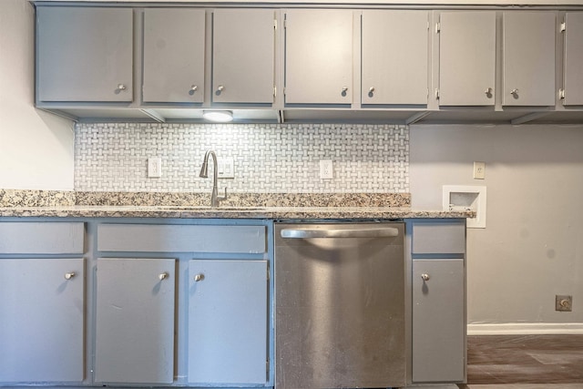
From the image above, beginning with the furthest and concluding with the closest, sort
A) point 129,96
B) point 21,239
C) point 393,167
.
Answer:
point 393,167, point 129,96, point 21,239

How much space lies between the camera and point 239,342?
1.36m

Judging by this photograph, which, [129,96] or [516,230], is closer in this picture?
[129,96]

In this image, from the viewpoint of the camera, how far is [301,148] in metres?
1.98

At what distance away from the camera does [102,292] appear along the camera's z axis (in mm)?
1350

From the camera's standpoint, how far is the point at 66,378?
4.46ft

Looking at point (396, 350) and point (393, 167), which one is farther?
point (393, 167)

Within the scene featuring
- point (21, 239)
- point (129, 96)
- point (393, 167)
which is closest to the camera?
point (21, 239)

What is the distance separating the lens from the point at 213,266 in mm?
1351

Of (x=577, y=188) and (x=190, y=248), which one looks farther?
(x=577, y=188)

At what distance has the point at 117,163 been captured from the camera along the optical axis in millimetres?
1961

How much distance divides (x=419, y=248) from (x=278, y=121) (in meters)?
1.06

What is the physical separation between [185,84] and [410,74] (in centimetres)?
114

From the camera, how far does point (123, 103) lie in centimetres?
166

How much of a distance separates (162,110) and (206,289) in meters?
0.98

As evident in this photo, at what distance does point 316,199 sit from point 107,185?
1.26 meters

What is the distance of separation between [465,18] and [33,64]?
7.25ft

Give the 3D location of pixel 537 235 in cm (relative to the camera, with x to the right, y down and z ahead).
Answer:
(153, 26, 203)

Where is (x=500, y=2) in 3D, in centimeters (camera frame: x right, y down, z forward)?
(107, -98, 167)

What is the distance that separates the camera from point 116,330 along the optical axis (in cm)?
135

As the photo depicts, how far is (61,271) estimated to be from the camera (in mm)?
1343

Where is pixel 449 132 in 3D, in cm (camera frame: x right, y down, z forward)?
(98, -38, 202)

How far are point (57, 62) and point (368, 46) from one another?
5.16ft
